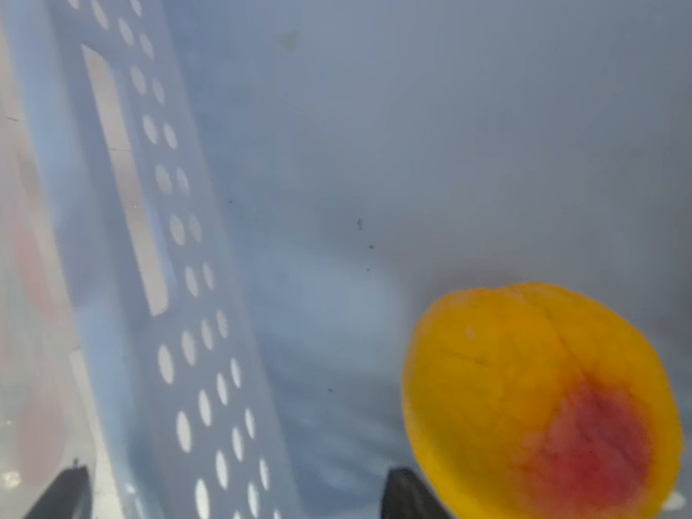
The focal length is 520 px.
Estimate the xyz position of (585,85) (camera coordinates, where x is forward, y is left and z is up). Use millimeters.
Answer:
(178, -72, 51)

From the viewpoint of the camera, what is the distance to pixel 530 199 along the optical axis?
18.0 cm

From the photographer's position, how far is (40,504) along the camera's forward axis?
0.078 meters

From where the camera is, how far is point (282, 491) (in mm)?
174

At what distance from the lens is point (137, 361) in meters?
0.105

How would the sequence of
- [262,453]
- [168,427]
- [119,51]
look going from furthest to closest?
[262,453]
[119,51]
[168,427]

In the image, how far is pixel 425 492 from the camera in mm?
92

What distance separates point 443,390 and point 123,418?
76 mm

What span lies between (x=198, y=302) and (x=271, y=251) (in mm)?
42

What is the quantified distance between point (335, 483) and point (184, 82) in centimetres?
14.0

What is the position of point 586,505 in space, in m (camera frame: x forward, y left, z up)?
(0.130, -0.049, -0.048)

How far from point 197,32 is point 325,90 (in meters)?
0.051

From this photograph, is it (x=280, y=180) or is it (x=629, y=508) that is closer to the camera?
(x=629, y=508)

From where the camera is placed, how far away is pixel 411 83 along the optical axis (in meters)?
0.177

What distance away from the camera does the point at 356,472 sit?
18.6cm

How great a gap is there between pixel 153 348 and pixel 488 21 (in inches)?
5.57

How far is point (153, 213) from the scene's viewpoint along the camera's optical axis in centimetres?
13.1

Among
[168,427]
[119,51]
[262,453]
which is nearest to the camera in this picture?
[168,427]

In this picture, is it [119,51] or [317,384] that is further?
[317,384]

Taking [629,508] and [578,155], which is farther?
[578,155]

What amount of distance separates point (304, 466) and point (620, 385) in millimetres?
99

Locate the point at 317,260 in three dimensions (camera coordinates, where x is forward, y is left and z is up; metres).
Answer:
(0.181, 0.011, 0.000)

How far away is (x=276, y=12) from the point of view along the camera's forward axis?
17.6 centimetres
